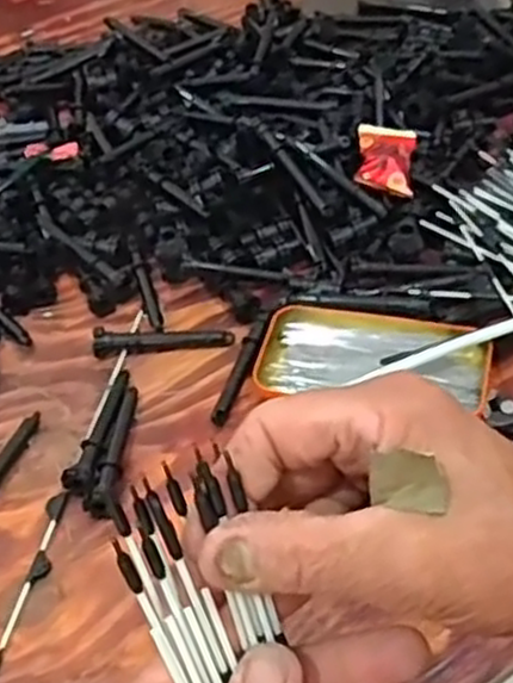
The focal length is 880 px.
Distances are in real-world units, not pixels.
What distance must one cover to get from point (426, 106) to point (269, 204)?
170 mm

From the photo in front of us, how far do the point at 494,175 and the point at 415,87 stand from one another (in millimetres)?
120

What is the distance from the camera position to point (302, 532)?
25.4 centimetres

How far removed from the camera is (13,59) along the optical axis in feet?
2.951

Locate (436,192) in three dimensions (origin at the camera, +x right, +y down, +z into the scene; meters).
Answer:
(0.137, -0.114, 0.670)

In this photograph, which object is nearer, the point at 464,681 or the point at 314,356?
the point at 464,681

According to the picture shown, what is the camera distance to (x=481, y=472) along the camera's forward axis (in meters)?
0.252

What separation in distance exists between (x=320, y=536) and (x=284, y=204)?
462mm

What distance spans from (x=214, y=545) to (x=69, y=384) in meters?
0.368

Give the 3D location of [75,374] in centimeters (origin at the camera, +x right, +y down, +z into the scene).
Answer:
(-12.6, 2.3, 61.4)

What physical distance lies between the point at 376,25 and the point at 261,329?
1.433 ft

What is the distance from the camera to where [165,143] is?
730 millimetres

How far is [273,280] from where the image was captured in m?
0.637

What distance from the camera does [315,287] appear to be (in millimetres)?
616

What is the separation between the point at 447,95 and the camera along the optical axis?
755mm

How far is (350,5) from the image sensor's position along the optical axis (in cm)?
91.9

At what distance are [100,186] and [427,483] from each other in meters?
0.533

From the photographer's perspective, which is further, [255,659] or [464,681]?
[464,681]

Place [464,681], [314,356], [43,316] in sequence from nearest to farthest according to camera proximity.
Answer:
[464,681]
[314,356]
[43,316]

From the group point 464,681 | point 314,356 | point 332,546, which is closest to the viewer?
point 332,546

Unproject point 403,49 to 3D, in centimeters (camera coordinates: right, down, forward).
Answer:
(13.9, -27.6, 83.1)

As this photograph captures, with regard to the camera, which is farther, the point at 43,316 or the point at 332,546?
the point at 43,316

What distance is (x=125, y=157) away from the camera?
730 mm
